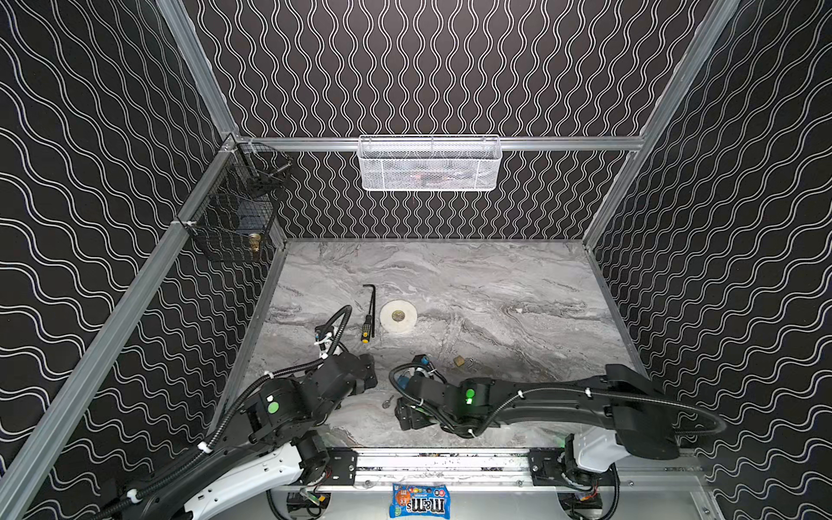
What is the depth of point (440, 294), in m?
1.07
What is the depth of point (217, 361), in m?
0.88
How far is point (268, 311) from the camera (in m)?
1.03
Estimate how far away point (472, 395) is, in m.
0.56
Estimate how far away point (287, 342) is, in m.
0.96
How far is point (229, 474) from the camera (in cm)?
55.5
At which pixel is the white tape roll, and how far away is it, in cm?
(410, 316), 101.1 cm
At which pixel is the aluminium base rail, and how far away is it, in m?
(389, 466), 0.771 m
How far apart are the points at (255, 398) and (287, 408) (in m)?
0.05
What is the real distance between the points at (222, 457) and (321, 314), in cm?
59.8
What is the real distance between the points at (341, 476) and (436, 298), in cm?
55.4
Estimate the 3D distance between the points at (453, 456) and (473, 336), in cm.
32.9
